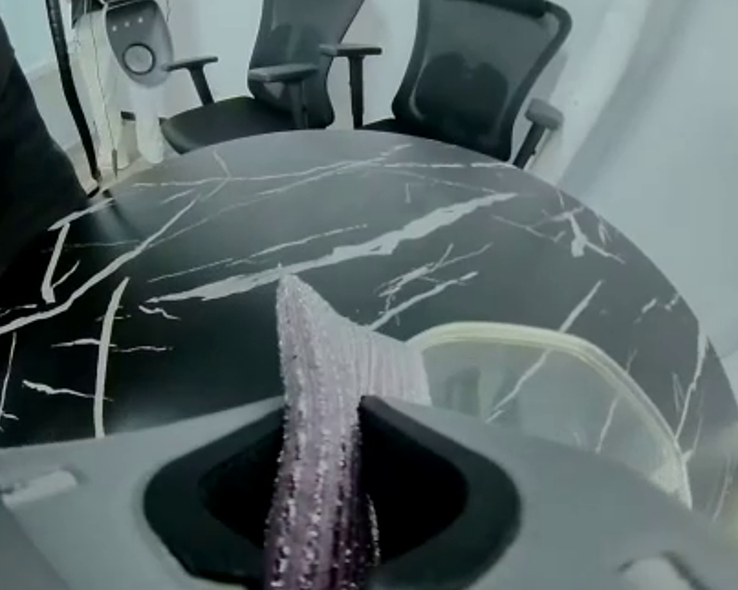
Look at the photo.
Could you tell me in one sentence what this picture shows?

A gripper holds a purple and white fabric-like item over a dark, white-veined round table, with a clear pale-rimmed object on the table and black mesh chairs behind it.

how far between the surface at (189, 228) and the surface at (266, 437)
In cm, please. Just the number.

19.0

Kindly provide the distance between the surface at (542, 211) and the cloth at (315, 446). In cm, please. Just the number.

34.5

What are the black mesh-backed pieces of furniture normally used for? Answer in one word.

Sitting

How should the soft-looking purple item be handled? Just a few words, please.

Grip gently, avoid snagging it.

So how far is the surface at (502, 145) from the point at (557, 376), in cm? Just the number.

96.0

